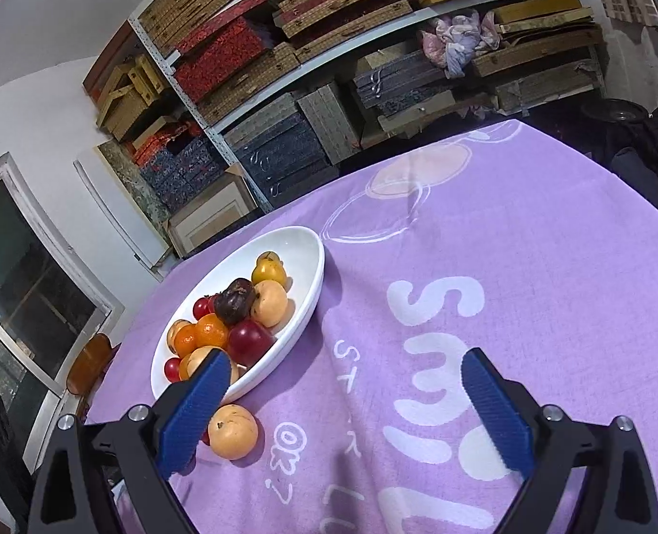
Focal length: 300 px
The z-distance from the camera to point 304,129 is 1244 millimeters.
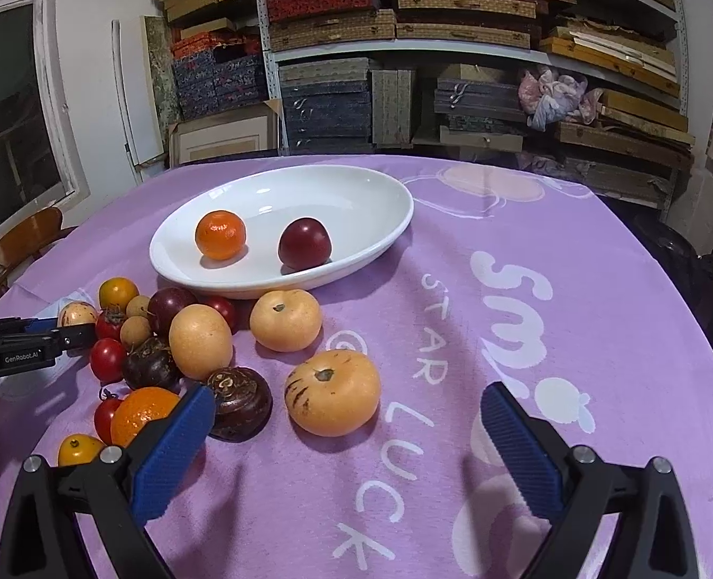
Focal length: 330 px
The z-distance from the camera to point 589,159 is 978 millimeters.
